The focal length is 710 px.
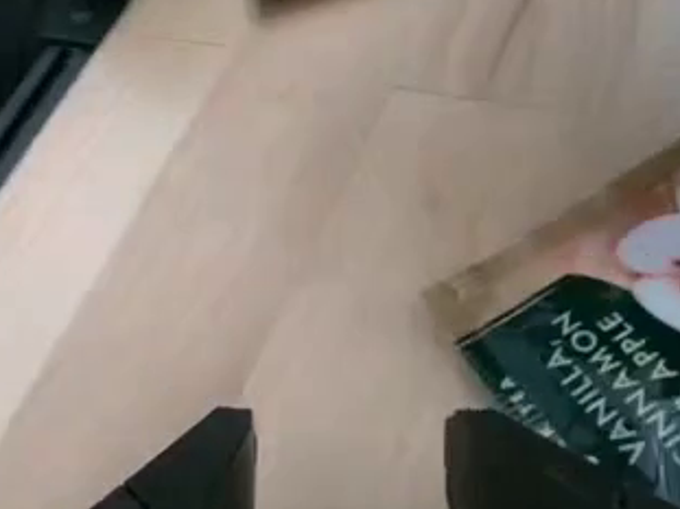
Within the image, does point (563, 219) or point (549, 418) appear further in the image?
point (563, 219)

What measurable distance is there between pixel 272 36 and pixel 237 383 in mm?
99

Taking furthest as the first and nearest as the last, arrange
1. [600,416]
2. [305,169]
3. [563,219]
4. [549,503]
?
[305,169] → [563,219] → [600,416] → [549,503]

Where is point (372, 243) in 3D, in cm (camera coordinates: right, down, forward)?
(0.7, -0.2, 15.2)

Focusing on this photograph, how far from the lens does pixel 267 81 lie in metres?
0.184

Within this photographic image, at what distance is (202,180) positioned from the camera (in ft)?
0.562

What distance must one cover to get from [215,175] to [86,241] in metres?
0.035

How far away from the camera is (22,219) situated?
0.582 feet

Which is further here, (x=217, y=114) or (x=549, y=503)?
(x=217, y=114)

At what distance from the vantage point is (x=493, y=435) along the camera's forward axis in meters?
0.092

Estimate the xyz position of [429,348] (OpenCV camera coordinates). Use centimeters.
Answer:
(1.7, 1.8, 13.7)

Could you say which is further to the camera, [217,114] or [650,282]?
[217,114]

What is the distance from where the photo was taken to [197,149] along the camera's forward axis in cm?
17.7

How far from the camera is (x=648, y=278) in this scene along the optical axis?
135mm

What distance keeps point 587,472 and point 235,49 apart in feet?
0.489

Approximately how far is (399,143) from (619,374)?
7.0cm

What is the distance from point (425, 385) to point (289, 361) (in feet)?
0.090

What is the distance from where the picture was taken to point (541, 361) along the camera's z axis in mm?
130

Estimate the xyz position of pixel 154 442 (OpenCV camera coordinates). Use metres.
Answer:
(-0.038, 0.038, 0.138)

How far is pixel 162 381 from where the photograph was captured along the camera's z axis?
0.475 feet

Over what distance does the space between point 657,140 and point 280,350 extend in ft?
0.288

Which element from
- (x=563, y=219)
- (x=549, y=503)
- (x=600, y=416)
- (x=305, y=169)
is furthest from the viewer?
(x=305, y=169)

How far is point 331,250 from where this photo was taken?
0.153m
